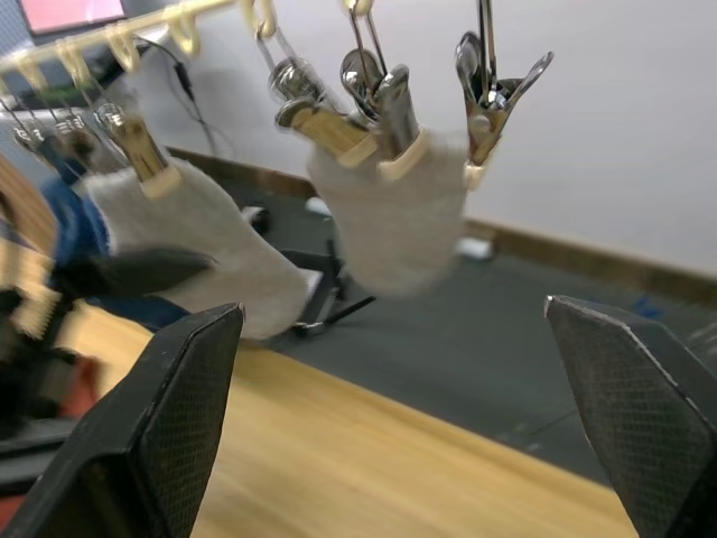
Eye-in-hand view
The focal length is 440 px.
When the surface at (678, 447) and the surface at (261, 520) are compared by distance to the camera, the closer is the surface at (678, 447).
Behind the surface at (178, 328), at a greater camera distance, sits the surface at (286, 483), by 0.22 metres.
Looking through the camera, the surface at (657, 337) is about 0.07 metres away.
